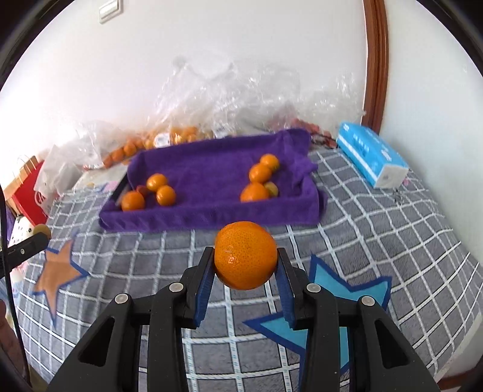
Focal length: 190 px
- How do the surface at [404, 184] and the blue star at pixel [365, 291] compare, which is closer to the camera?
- The blue star at pixel [365, 291].
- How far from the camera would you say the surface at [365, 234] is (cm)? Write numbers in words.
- Twenty-one centimetres.
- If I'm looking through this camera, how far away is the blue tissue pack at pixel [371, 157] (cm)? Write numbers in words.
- Twenty-six centimetres.
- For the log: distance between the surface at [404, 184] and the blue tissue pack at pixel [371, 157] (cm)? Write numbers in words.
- Twelve centimetres.
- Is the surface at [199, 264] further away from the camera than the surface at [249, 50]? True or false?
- False.
